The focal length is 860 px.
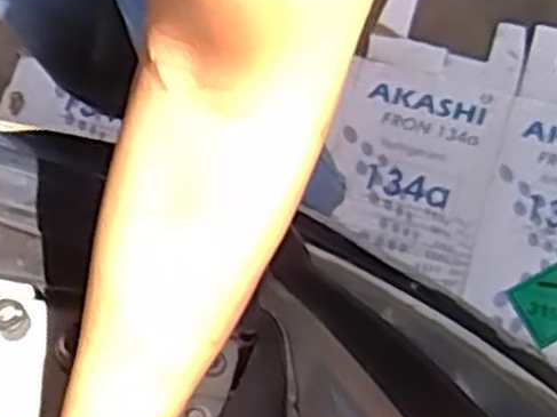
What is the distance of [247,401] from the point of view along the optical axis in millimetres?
479

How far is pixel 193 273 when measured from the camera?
0.355 meters

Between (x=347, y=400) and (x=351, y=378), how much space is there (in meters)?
0.012

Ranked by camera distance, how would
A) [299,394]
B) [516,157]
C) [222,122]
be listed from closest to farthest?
[222,122]
[299,394]
[516,157]

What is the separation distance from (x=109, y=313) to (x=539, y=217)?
0.990 metres

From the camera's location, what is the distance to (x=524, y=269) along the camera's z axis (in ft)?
4.016

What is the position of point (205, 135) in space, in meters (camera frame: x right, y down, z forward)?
(-0.026, -0.026, 0.317)

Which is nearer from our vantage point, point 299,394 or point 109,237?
point 109,237

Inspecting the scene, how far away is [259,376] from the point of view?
1.600ft

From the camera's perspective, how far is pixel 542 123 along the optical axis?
1.290m

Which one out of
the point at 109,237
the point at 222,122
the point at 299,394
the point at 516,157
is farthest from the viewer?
the point at 516,157

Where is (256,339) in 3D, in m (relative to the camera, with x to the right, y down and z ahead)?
(-0.013, 0.078, 0.503)

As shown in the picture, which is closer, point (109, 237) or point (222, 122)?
point (222, 122)

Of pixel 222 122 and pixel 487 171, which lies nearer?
pixel 222 122

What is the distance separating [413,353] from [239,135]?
0.680 feet

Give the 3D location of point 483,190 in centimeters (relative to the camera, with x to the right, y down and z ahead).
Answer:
(30.6, -2.7, 127.7)

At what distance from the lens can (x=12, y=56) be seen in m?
1.383

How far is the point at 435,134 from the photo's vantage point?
1.336 metres

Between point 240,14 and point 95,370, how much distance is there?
201 millimetres

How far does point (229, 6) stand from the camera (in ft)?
0.867

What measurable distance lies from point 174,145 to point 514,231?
3.295ft

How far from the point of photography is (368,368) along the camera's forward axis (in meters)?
0.462

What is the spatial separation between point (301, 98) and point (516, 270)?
100.0cm
